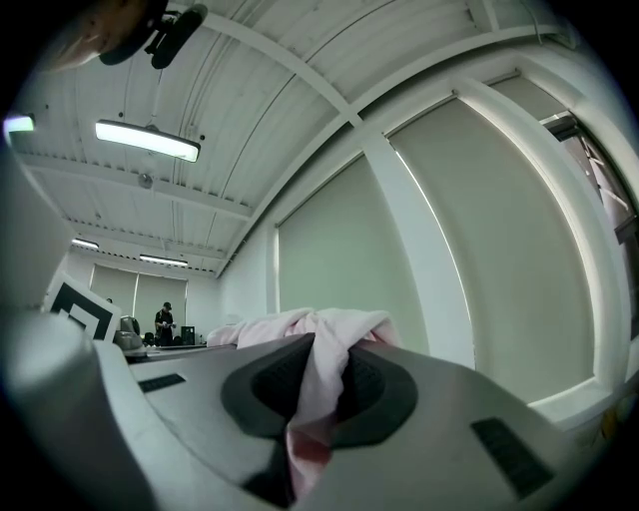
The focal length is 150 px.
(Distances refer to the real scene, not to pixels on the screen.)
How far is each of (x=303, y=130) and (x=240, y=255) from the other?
2673 mm

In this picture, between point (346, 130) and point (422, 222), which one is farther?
point (346, 130)

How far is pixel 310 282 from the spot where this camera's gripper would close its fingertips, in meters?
1.407

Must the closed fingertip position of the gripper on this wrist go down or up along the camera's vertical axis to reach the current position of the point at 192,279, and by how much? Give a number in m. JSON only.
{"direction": "down", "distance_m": 0.654}

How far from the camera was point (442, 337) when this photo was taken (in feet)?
1.804

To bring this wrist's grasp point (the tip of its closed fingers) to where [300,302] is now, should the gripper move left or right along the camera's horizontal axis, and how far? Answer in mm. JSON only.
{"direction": "left", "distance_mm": 215}

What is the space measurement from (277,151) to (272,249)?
1.259 meters

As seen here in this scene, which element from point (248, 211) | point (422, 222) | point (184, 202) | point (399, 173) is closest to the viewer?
point (422, 222)

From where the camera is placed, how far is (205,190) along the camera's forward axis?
1.741 m

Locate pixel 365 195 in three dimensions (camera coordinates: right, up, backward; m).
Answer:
(0.374, 0.538, -1.183)

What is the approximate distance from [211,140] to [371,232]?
1.886m

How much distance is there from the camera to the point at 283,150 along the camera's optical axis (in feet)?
4.831

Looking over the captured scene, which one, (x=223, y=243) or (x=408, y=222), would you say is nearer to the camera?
(x=408, y=222)

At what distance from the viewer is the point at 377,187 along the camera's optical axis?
1111 millimetres

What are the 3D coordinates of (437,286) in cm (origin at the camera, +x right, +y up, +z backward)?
(56.2, -13.2, -62.1)

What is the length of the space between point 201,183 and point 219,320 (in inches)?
177.81

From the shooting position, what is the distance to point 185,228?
2.378 meters

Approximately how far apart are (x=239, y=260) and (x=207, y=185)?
5.731 feet

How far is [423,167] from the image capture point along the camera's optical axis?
853 millimetres

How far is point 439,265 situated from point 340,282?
0.740 m

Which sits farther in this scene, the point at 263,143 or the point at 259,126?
the point at 263,143

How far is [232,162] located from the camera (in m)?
1.474

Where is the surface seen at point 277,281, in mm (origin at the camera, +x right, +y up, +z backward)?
(-581, -297, -1945)

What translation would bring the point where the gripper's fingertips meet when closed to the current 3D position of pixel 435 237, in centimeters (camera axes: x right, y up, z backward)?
(59.1, 16.8, -55.6)

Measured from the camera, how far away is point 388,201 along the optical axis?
0.895 m

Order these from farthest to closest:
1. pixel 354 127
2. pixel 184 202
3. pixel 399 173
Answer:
pixel 184 202 > pixel 354 127 > pixel 399 173

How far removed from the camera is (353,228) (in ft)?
4.003
